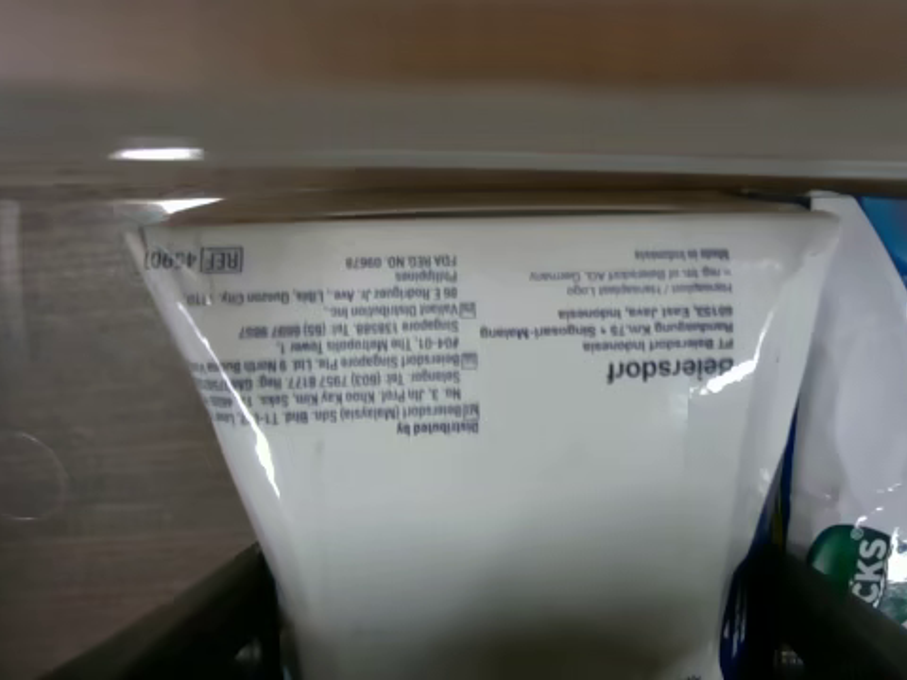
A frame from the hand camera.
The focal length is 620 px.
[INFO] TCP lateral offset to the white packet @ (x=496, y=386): Left 3 mm
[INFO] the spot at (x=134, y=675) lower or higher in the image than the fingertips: Lower
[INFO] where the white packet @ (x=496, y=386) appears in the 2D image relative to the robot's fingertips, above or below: Above
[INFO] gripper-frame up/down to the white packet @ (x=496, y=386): Up 39 mm
